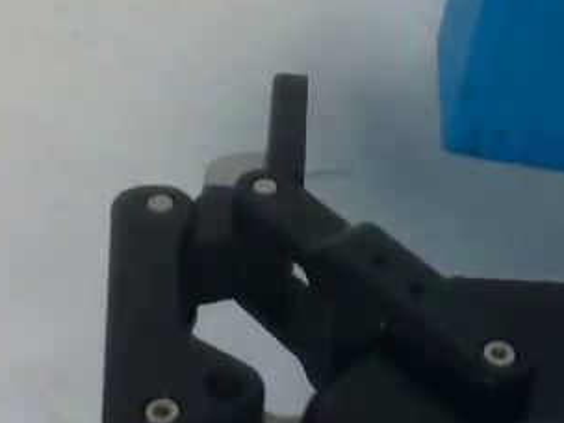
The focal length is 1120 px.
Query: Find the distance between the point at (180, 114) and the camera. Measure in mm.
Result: 300
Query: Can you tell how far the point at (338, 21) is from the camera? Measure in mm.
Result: 281
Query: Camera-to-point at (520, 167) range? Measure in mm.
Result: 302
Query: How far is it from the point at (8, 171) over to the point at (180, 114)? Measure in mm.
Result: 53
